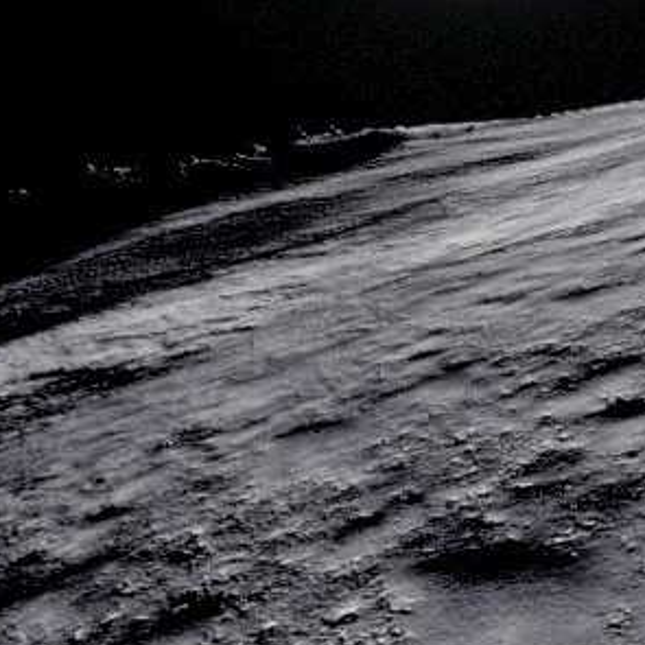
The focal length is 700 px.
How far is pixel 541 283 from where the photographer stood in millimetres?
10610

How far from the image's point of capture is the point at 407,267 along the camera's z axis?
1888 cm

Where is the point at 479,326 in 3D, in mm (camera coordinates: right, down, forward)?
(2191, 56, 9396)

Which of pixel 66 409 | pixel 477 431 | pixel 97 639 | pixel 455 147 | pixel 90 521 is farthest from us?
pixel 455 147

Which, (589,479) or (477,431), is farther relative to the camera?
(477,431)

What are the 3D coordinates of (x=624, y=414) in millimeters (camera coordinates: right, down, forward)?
(2374, 717, 5130)

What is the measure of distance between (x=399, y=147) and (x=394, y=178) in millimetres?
27213

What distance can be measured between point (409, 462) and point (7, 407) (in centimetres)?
1621

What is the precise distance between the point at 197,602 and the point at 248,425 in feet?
13.2

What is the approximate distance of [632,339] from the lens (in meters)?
6.55

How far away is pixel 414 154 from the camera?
7036 centimetres

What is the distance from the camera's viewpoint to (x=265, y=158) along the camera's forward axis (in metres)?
81.2

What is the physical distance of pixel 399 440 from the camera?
6611 mm

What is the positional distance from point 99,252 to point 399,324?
44905 mm

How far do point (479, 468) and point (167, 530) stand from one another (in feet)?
10.7

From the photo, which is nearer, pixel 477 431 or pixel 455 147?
pixel 477 431

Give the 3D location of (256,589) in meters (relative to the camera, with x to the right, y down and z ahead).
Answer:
(-0.44, 1.91, 5.11)

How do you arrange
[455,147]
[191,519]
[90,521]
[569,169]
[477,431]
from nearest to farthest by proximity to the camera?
1. [477,431]
2. [191,519]
3. [90,521]
4. [569,169]
5. [455,147]

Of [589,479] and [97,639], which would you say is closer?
[589,479]

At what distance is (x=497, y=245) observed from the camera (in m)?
16.6

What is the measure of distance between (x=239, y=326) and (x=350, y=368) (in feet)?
31.6

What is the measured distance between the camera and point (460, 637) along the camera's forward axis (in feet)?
11.8

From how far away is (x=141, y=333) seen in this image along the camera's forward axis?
2411 cm
